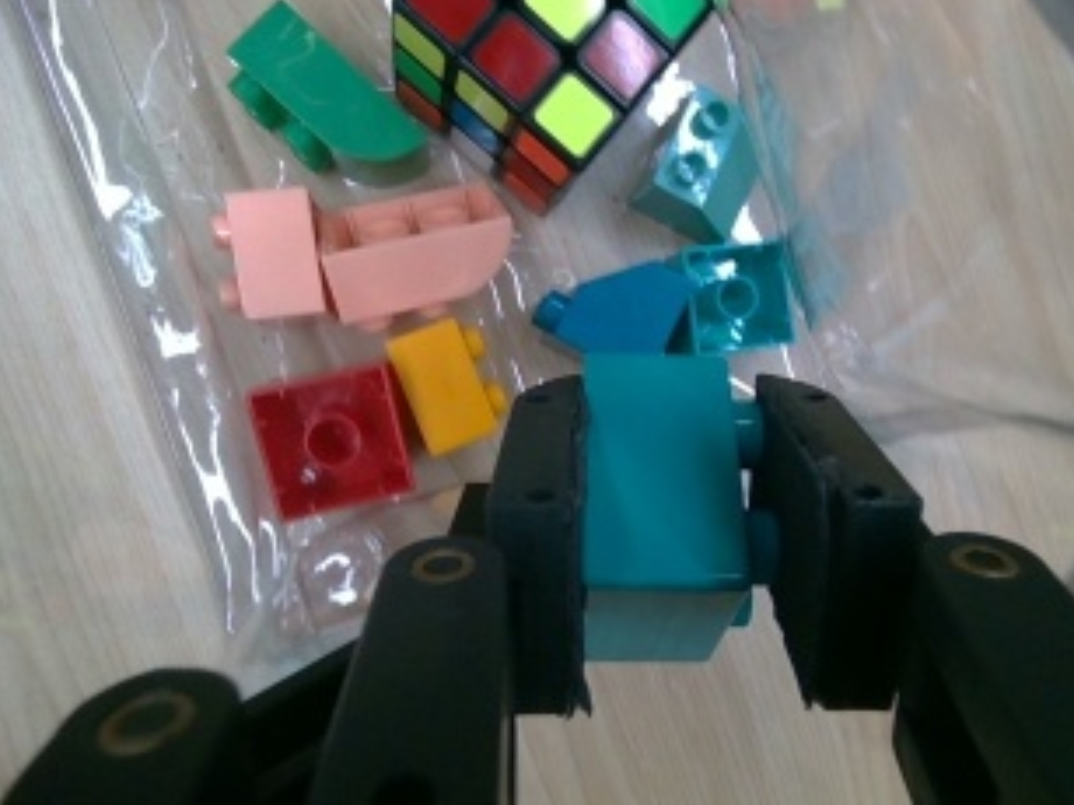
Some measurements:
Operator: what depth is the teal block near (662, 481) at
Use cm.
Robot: 9.6 cm
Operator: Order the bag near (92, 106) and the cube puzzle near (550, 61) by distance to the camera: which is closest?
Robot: The cube puzzle
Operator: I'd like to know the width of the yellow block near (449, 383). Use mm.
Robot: 20 mm
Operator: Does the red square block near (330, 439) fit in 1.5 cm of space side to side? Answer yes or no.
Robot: No
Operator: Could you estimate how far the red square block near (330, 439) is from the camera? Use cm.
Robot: 19.9 cm
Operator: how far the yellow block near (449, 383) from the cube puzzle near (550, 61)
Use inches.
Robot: 3.2 in
